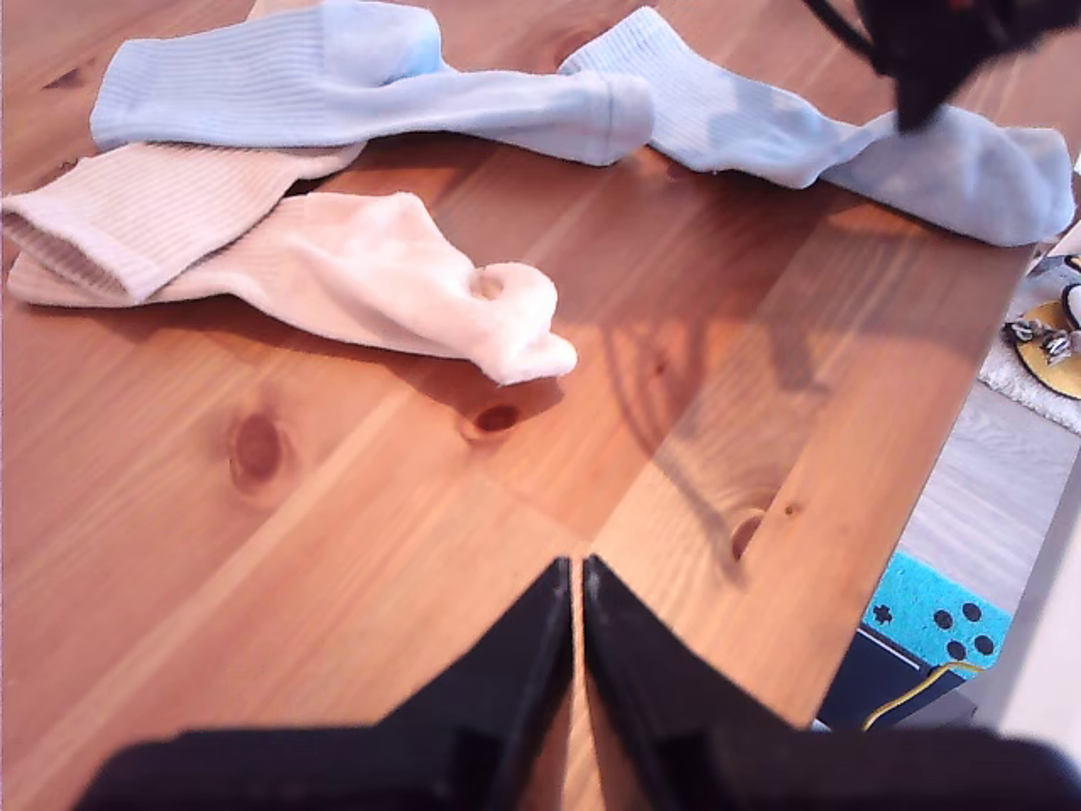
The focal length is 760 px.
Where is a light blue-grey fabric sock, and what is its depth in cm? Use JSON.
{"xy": [340, 71], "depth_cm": 32.4}
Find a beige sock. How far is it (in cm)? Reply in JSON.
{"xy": [350, 269], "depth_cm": 28.5}
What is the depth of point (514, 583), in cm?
25.0
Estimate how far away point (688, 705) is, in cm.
8.3
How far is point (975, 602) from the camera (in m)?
1.023
